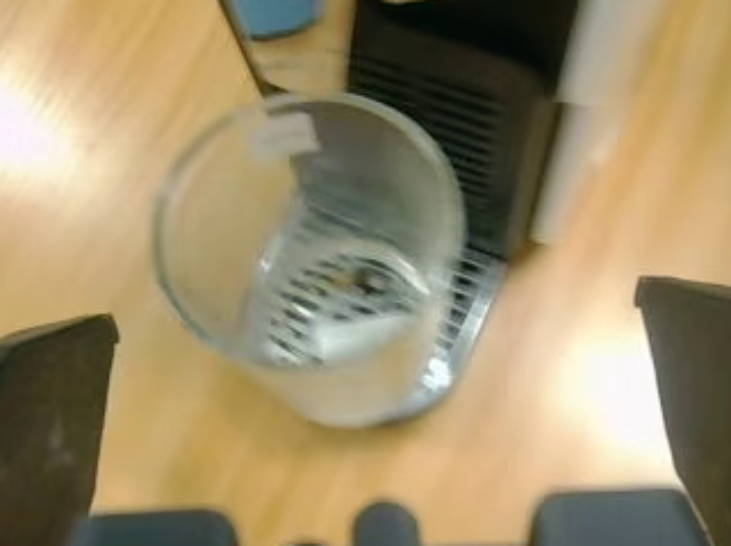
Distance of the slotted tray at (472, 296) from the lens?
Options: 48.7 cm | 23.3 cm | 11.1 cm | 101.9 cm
23.3 cm
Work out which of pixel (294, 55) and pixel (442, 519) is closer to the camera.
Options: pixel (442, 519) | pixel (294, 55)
pixel (294, 55)
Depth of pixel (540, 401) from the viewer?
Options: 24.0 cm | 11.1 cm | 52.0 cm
24.0 cm
